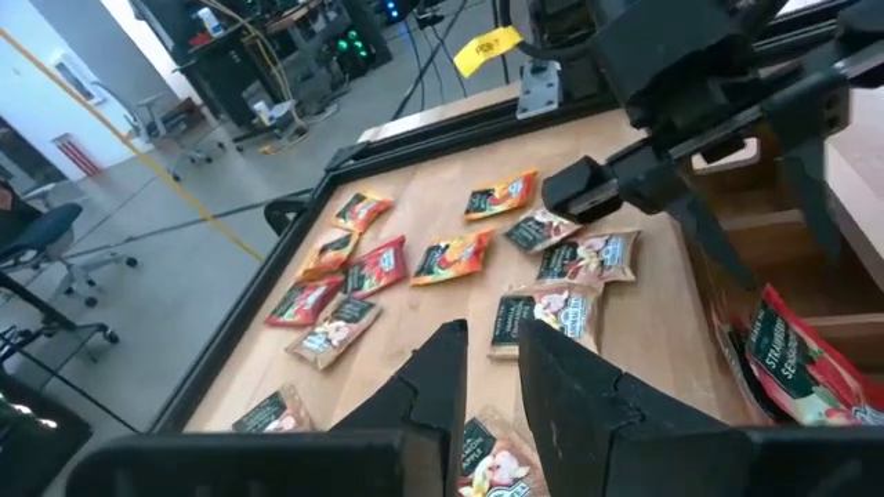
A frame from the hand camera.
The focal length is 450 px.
How far away from the viewer does the red strawberry sachet at pixel (811,380) sit in inches? Roughly is fine. Number only.
Answer:
7
Depth reading at the red tea sachet at pixel (376,269) in inches? Roughly is fine. Number only.
Answer:
17
Planning a pinch grasp: is the red tea sachet at pixel (376,269) narrower than the 1.2 inches finger gap? Return a boolean.
Answer:
false
